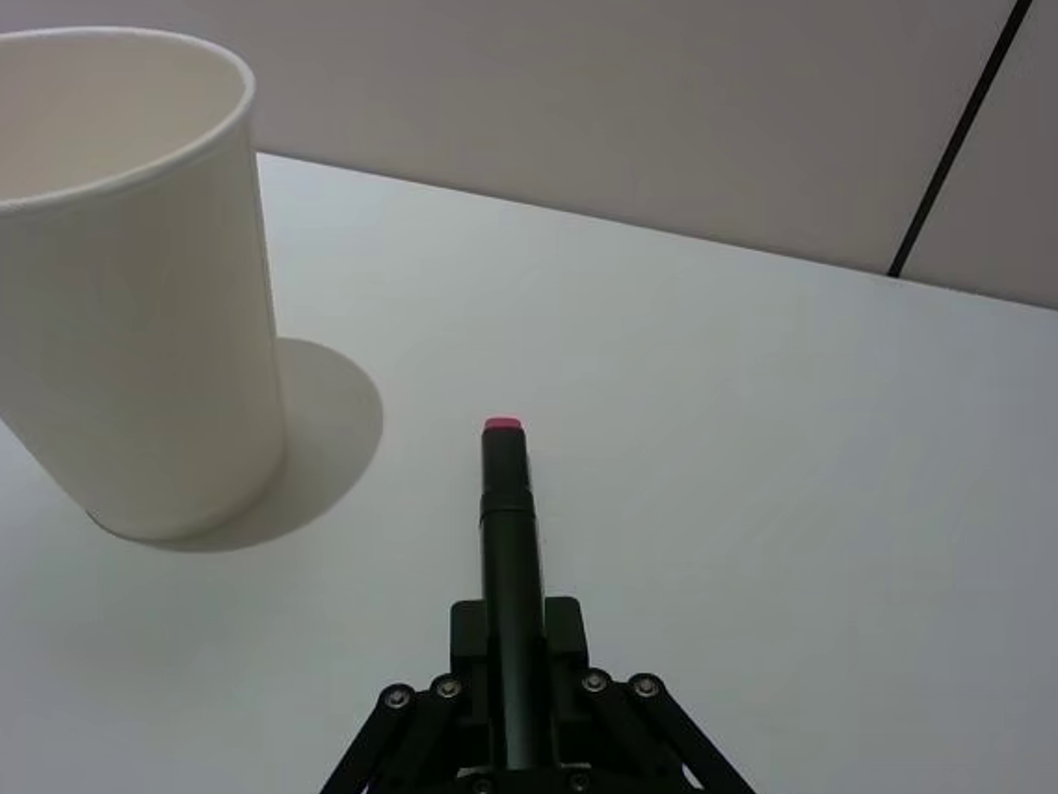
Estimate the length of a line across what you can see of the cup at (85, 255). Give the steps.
True span: about 13.3 cm
Edges: (66, 30), (110, 530)
Apparent span = sqrt((110 - 66)^2 + (530 - 30)^2) = 502 px
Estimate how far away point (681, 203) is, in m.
0.322
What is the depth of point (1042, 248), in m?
0.281
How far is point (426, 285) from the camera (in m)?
0.307
